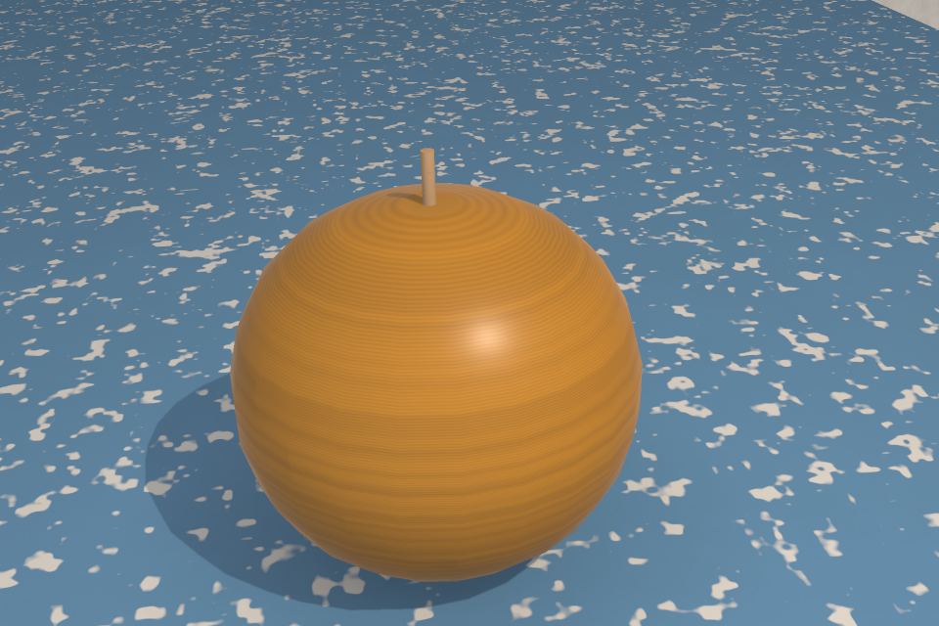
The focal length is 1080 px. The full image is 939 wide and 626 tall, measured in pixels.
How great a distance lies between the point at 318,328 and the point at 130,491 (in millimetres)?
91

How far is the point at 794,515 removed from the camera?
0.233m

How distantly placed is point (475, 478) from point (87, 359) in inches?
6.45

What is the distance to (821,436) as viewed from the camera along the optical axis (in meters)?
0.259

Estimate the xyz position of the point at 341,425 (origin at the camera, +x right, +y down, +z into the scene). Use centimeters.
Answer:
(-2.1, 1.9, 17.9)

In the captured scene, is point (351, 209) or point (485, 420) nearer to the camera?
point (485, 420)

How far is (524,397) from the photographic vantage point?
17.9 cm

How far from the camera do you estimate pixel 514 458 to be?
180 millimetres

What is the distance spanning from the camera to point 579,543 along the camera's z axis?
0.227 meters

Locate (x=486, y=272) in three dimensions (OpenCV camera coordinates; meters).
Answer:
(0.003, -0.007, 0.184)

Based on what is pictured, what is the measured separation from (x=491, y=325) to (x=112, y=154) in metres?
0.330

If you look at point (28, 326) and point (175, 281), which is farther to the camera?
point (175, 281)

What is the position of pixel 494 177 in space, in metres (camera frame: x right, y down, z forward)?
(0.010, -0.053, 0.424)

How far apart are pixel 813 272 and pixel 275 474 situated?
0.687 feet

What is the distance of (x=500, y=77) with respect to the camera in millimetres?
554

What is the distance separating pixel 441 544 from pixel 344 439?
26 mm

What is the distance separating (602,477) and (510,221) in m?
0.049

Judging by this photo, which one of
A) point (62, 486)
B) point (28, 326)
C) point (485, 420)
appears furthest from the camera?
point (28, 326)

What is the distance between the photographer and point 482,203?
0.200 metres

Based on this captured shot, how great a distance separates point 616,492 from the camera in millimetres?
242

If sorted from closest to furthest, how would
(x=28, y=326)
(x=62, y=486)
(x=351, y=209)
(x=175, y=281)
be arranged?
(x=351, y=209) < (x=62, y=486) < (x=28, y=326) < (x=175, y=281)

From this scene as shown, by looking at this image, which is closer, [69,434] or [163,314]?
[69,434]

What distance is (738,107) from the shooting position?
0.499 m
